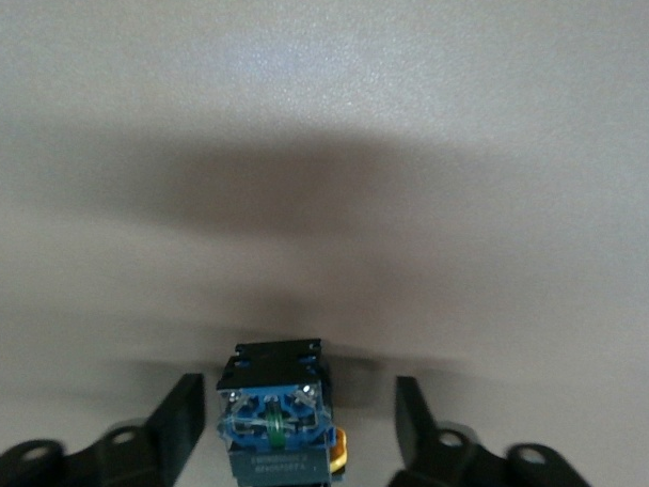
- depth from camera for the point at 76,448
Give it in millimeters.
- Approx. 166 millimetres.
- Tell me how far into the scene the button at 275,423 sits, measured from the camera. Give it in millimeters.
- Approx. 130 millimetres.
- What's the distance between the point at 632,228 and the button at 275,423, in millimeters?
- Approx. 137 millimetres.
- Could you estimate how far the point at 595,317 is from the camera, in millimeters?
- Approx. 149 millimetres.
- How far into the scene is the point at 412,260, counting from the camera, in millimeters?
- Approx. 143 millimetres.
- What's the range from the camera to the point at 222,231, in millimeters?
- Approx. 141 millimetres.
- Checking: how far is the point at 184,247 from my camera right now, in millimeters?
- Approx. 143 millimetres.
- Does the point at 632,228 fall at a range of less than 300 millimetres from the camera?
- Yes.
